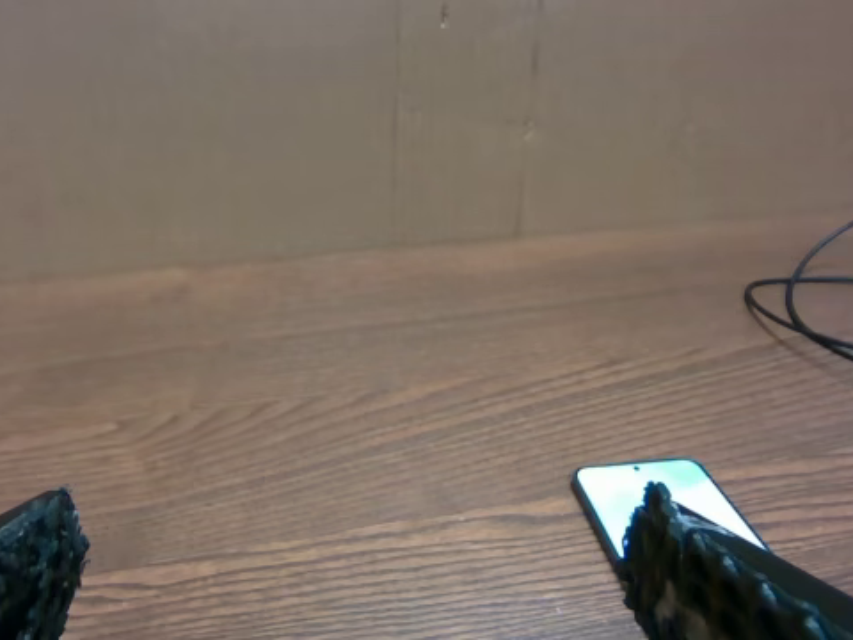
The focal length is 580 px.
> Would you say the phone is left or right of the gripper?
right
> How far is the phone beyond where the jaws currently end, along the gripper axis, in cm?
17.4
